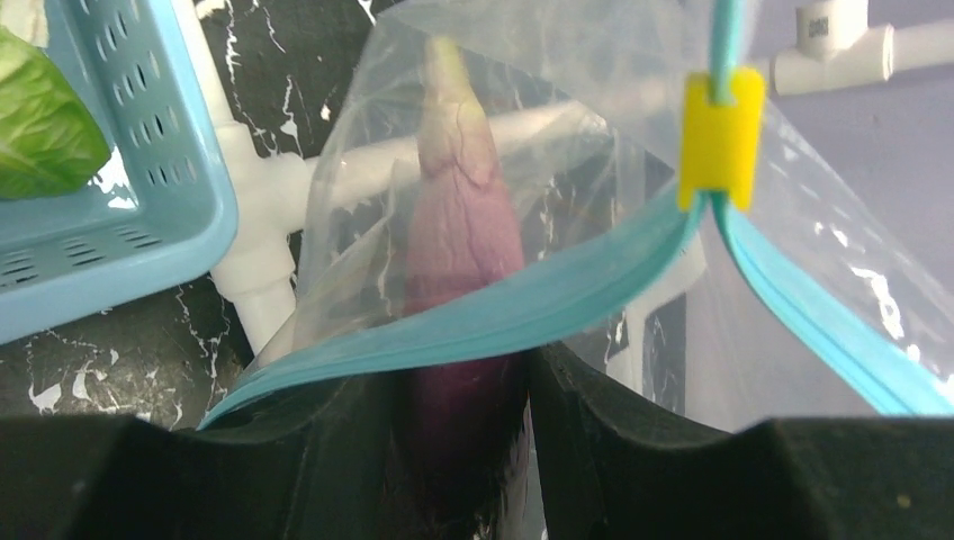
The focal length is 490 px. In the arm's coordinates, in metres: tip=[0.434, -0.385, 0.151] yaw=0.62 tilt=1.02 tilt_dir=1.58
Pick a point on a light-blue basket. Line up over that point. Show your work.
Light-blue basket: pixel (114, 258)
Where the gripper would land: (290, 290)
Error right in the picture ~ -0.080 m
Error up in the picture ~ 0.024 m
Picture right, in the arm's axes = (cos(yaw), sin(yaw)) = (cos(0.62), sin(0.62)) = (0.814, 0.581)
Picture up, in the arm's axes = (-sin(yaw), cos(yaw)) = (-0.581, 0.814)
Move = error right * picture right + error up * picture up = -0.080 * (0.814, 0.581) + 0.024 * (-0.581, 0.814) = (-0.079, -0.027) m
Goal = tip + move = (0.434, -0.385) + (-0.079, -0.027) = (0.355, -0.412) m
Distance to move = sqrt((-0.079)**2 + (-0.027)**2) = 0.083 m
Lined up before the move (within 0.02 m)? 0.083 >= 0.02, so no
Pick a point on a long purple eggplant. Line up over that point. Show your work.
Long purple eggplant: pixel (461, 424)
Where the gripper would land: (290, 290)
Error right in the picture ~ -0.021 m, after correcting for the viewing angle (in raw pixels, the point is right of the landing spot)
Error up in the picture ~ -0.016 m
Picture right, in the arm's axes = (cos(yaw), sin(yaw)) = (cos(0.62), sin(0.62)) = (0.814, 0.581)
Picture up, in the arm's axes = (-sin(yaw), cos(yaw)) = (-0.581, 0.814)
Move = error right * picture right + error up * picture up = -0.021 * (0.814, 0.581) + (-0.016) * (-0.581, 0.814) = (-0.008, -0.025) m
Goal = tip + move = (0.434, -0.385) + (-0.008, -0.025) = (0.426, -0.410) m
Distance to move = sqrt((-0.008)**2 + (-0.025)**2) = 0.026 m
Lined up before the move (within 0.02 m)? 0.026 >= 0.02, so no
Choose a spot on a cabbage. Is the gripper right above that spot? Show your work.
Cabbage: pixel (54, 146)
Where the gripper would land: (290, 290)
Error right in the picture ~ -0.089 m
Error up in the picture ~ 0.058 m
Picture right, in the arm's axes = (cos(yaw), sin(yaw)) = (cos(0.62), sin(0.62)) = (0.814, 0.581)
Picture up, in the arm's axes = (-sin(yaw), cos(yaw)) = (-0.581, 0.814)
Move = error right * picture right + error up * picture up = -0.089 * (0.814, 0.581) + 0.058 * (-0.581, 0.814) = (-0.106, -0.004) m
Goal = tip + move = (0.434, -0.385) + (-0.106, -0.004) = (0.328, -0.389) m
Distance to move = sqrt((-0.106)**2 + (-0.004)**2) = 0.106 m
Lined up (within 0.02 m)? 0.106 >= 0.02, so no
